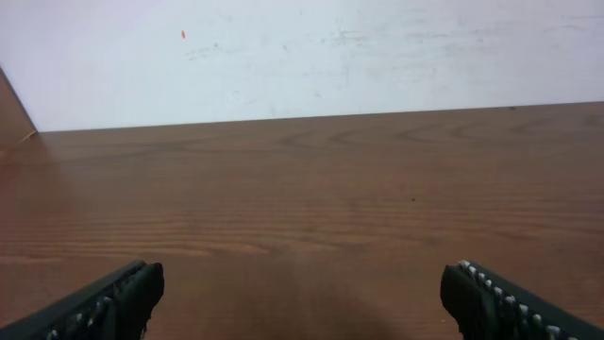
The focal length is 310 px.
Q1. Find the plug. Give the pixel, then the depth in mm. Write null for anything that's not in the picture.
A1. null

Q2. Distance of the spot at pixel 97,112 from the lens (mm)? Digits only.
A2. 603

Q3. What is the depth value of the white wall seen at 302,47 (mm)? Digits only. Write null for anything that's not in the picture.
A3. 543

